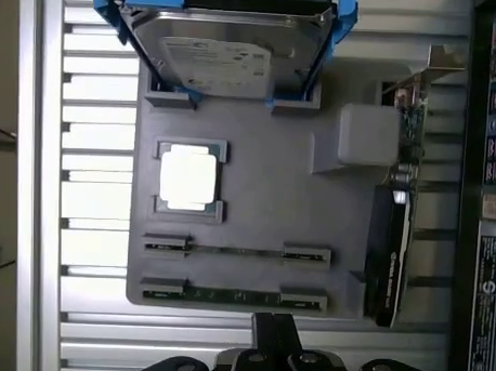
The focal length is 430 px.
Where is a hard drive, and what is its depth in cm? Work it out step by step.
Location: (219, 48)
Opposite edges: (110, 23), (335, 43)
Size in pixels = √((335 − 110)² + (43 − 23)²) = 226 px
True size ≈ 11.2 cm
Depth = focal length × true size / size in pixels = 430 × 11.2 / 226 = 21.3 cm
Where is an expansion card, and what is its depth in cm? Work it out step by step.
Location: (392, 234)
Opposite edges: (400, 298), (424, 70)
Size in pixels = √((424 − 400)² + (298 − 70)²) = 229 px
True size ≈ 13.9 cm
Depth = focal length × true size / size in pixels = 430 × 13.9 / 229 = 26.1 cm
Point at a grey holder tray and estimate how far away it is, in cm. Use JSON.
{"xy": [268, 211], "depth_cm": 34.1}
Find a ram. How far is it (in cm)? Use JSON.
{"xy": [231, 295], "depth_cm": 34.5}
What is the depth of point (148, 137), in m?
0.341
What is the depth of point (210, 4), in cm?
19.0
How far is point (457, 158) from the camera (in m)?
0.344
